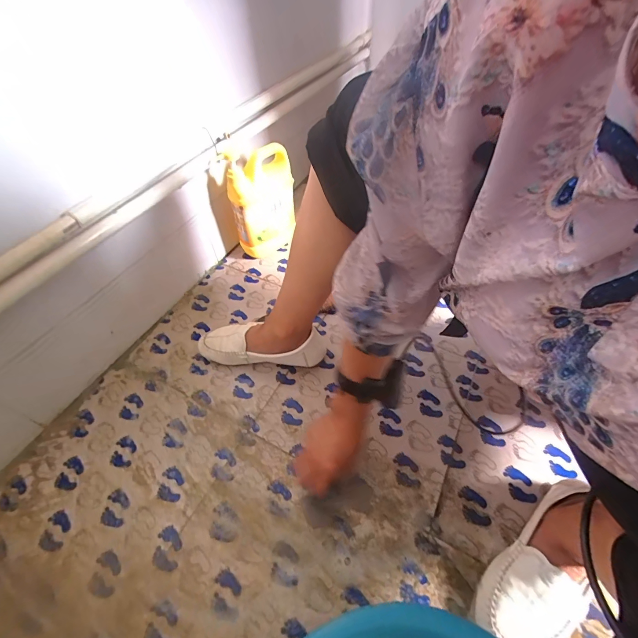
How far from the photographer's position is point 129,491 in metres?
0.486

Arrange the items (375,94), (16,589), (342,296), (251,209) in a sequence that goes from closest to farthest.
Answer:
(375,94) → (342,296) → (16,589) → (251,209)

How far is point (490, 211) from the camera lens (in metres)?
0.189

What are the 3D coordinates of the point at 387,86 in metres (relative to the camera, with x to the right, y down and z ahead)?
(0.043, -0.147, 0.210)

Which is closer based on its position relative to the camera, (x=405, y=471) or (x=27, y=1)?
(x=27, y=1)

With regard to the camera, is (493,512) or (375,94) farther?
(493,512)

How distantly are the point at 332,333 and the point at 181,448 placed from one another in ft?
1.073

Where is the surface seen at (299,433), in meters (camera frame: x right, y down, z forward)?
(-0.032, 0.185, 0.538)

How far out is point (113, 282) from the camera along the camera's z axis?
561mm

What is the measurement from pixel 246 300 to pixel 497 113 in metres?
0.601

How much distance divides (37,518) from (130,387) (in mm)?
209

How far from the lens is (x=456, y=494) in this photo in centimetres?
47.9

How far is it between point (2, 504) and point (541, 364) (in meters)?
0.695

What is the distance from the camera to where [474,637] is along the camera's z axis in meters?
0.320

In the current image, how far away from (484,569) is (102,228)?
2.293 feet

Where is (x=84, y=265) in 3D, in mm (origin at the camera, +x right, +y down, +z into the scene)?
(-343, -79, 485)

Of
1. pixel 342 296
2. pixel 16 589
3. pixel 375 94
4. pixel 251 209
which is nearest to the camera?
pixel 375 94

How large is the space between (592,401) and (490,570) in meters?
0.344

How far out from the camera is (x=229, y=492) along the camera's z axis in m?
0.483

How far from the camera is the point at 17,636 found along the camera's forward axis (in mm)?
386

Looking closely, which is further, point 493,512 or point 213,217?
point 213,217

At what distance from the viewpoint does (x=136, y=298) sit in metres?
0.619

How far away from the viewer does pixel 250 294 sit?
0.721 meters
